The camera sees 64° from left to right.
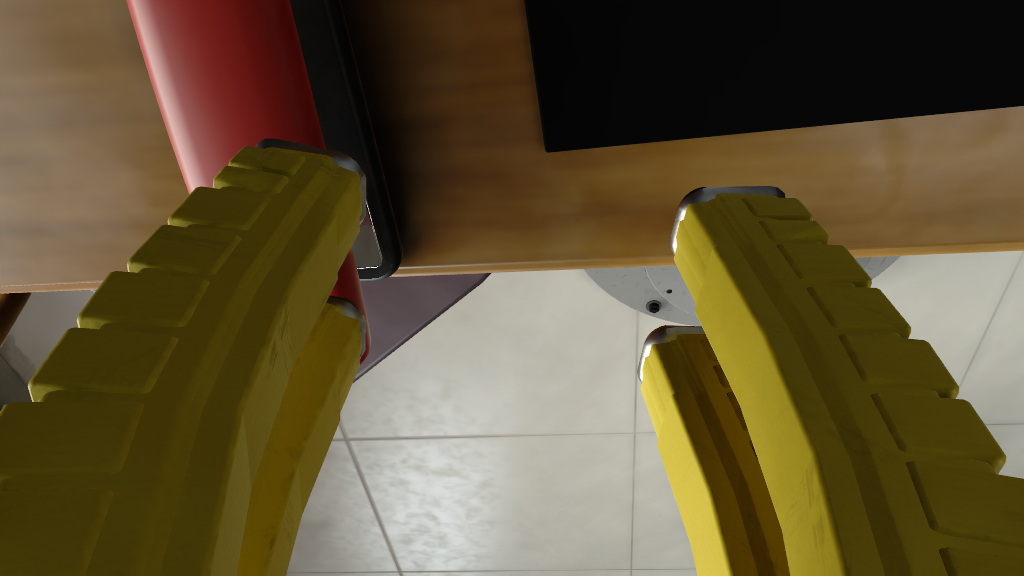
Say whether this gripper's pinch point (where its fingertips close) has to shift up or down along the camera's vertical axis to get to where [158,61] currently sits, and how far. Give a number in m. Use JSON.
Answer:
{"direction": "up", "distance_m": 0.051}

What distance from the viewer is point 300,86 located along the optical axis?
18.9 centimetres

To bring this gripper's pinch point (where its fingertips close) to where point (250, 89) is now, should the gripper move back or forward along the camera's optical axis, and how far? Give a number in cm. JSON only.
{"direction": "forward", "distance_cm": 3.7}

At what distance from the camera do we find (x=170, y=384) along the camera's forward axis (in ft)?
0.280

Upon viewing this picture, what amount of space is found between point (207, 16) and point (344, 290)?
0.078m

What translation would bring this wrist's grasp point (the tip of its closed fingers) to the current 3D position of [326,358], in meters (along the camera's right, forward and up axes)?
(-0.032, -0.008, -0.012)

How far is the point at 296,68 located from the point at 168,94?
3.0cm

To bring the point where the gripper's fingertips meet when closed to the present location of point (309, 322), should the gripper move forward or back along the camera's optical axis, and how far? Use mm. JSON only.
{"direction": "back", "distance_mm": 33}

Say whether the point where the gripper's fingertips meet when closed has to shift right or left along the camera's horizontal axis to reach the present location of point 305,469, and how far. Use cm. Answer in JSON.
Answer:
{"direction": "left", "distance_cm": 3.2}

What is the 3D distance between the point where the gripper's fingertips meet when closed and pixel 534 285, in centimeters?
122.1

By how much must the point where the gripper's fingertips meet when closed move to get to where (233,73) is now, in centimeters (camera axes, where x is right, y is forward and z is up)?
(-6.2, 3.5, 4.8)

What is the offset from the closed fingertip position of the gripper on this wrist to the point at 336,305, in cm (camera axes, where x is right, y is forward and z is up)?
(-3.2, 0.3, -0.3)

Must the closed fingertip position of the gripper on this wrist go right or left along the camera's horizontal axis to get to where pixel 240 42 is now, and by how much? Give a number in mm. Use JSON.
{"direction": "left", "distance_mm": 60}

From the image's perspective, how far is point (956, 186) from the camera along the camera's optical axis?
0.259 m

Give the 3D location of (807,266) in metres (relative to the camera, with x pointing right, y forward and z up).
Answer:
(0.043, 0.118, 0.003)

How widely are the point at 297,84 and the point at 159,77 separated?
3.1cm

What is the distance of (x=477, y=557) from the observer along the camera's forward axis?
2.058 m

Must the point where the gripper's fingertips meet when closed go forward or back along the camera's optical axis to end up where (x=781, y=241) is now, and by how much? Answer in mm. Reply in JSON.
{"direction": "back", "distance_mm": 22}

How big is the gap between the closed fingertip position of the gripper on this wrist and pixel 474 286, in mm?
630

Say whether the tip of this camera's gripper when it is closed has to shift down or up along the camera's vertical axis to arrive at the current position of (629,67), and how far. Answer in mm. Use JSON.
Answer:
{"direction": "up", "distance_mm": 62}
